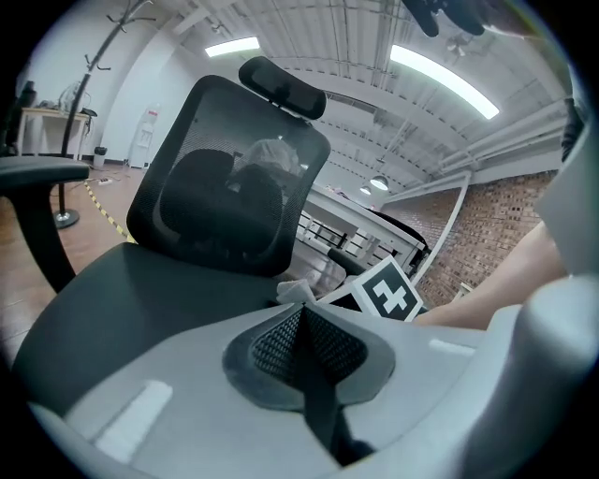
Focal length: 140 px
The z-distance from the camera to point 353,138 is 3.326 m.
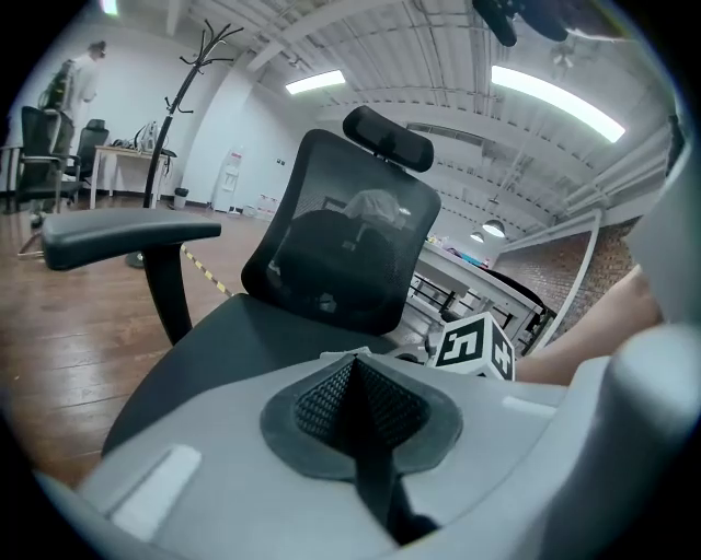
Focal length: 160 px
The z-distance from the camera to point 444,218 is 4.977 m.
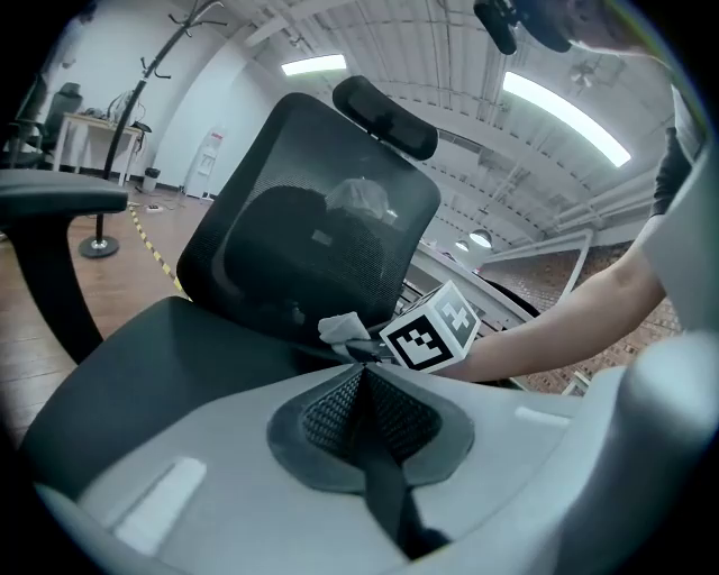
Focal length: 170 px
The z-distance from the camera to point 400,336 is 0.165 m.
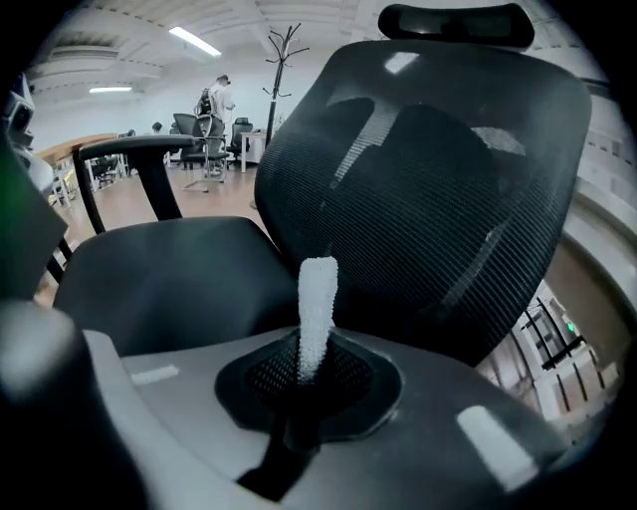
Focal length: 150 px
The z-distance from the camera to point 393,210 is 0.136 m.
